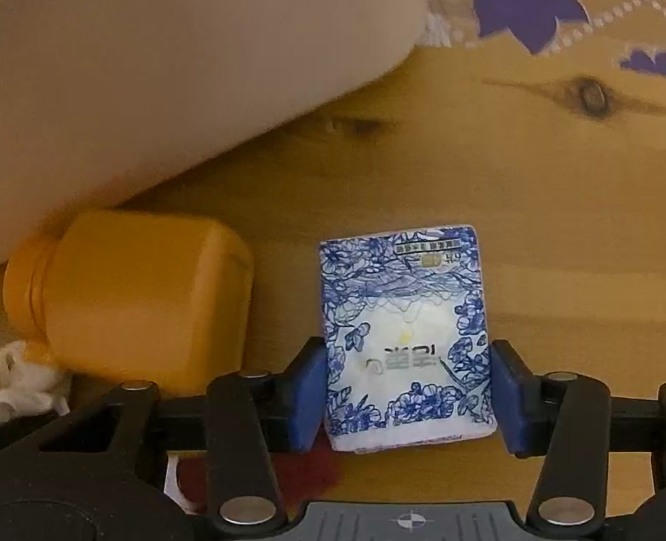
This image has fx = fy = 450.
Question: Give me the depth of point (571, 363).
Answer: 14 centimetres

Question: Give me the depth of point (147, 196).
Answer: 17 centimetres

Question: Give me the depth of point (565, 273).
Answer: 14 centimetres

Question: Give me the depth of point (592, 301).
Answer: 14 centimetres

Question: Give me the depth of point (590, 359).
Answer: 14 centimetres

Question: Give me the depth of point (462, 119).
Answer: 15 centimetres

